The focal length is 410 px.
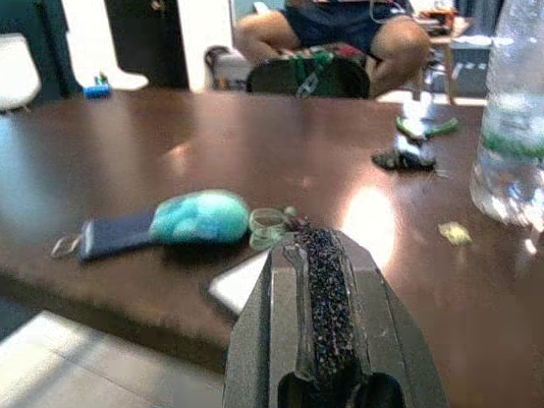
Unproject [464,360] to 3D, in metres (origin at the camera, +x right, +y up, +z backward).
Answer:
(0.116, -0.095, -0.252)

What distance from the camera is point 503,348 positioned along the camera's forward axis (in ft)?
0.846

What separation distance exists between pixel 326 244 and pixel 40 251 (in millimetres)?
374

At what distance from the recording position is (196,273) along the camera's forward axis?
0.342 metres

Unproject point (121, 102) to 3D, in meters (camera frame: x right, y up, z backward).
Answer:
(-0.333, 0.226, -0.906)

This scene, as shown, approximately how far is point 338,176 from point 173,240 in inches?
8.84

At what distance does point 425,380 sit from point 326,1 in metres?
1.455

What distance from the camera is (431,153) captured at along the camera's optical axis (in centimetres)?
52.8

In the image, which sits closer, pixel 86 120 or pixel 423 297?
pixel 423 297

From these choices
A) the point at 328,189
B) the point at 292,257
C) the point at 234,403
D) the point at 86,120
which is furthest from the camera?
the point at 86,120

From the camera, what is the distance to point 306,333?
2.85 inches

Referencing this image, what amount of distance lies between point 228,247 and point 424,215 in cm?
19.3

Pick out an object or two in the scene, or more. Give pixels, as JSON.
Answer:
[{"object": "seated person", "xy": [354, 14]}]

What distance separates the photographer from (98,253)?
36.9 cm

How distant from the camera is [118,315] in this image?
1.024 ft

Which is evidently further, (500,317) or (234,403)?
(500,317)

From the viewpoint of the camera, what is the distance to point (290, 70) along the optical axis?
3.334 feet

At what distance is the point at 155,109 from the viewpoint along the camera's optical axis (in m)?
0.855
